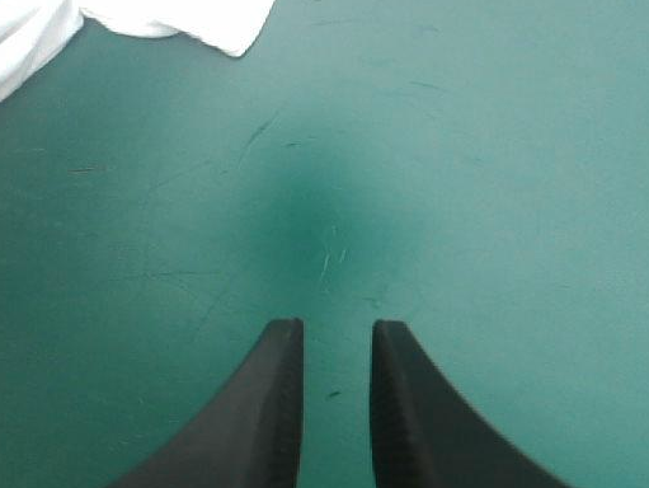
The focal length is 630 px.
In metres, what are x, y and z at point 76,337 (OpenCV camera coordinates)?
(-0.096, 0.036, 0.248)

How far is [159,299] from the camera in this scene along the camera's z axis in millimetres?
247

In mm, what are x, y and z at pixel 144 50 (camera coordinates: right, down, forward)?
(-68, -73, 233)

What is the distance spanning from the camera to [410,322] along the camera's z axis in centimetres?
25.3

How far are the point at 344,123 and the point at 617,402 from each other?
0.158 metres

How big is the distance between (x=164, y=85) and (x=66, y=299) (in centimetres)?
9.0

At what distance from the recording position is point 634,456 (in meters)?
0.265

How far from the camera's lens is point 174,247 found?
0.244 m

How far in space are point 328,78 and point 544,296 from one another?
12.2 centimetres

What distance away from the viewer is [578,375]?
259 millimetres

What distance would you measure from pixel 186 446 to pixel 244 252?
6.67 inches

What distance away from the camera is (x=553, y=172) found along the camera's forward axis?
0.246m

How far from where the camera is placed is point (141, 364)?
0.823ft

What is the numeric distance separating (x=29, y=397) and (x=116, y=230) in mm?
73

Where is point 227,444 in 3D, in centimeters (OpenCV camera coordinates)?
(-1.2, 2.4, 7.9)

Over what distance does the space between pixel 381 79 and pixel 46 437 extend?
19.1cm

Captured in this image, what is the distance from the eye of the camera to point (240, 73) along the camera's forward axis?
0.773 feet

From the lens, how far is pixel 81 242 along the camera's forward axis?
243 mm
